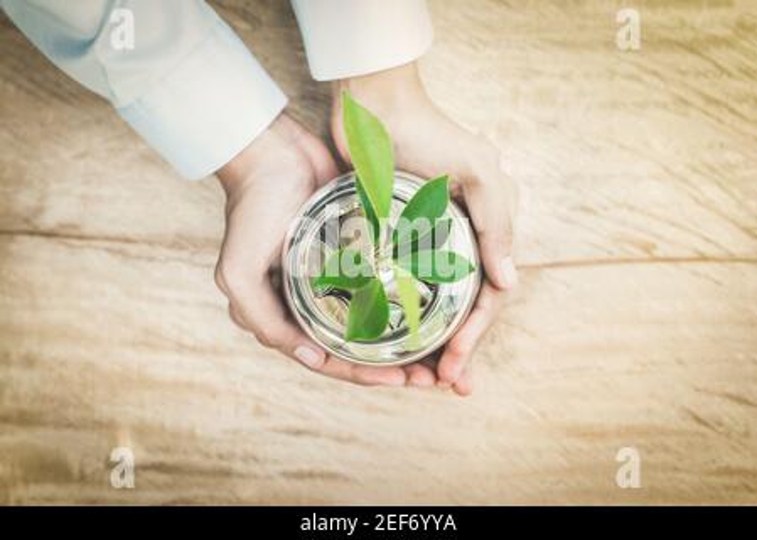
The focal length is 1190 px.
Operator: Measure the straight-line distance from the clear glass jar at (x=336, y=302) to the surface at (x=671, y=409).
a. 35 centimeters
b. 53 centimeters
c. 81 centimeters
d. 23 centimeters
Robot: d. 23 centimeters
Operator: Find the distance between the clear glass jar at (x=336, y=302) and the camera.
a. 13 centimeters
b. 27 centimeters
c. 59 centimeters
d. 6 centimeters
Robot: c. 59 centimeters
Operator: am i right that the green seedling at (x=393, y=240) is further from camera than the shirt cuff at (x=206, y=107)
a. No
b. Yes
Robot: a. No
Operator: Report the depth value at the surface at (x=68, y=338).
a. 71 centimeters
b. 124 centimeters
c. 219 centimeters
d. 40 centimeters
Robot: a. 71 centimeters
Operator: How far from the camera would you say the surface at (x=671, y=409) is?
a. 32 centimeters
b. 70 centimeters
Robot: b. 70 centimeters
Operator: Distance of the surface at (x=563, y=432) from the lens?
a. 70 centimeters
b. 117 centimeters
Robot: a. 70 centimeters
Operator: i need the depth for the surface at (x=59, y=383)
a. 128 centimeters
b. 231 centimeters
c. 39 centimeters
d. 71 centimeters
Robot: d. 71 centimeters
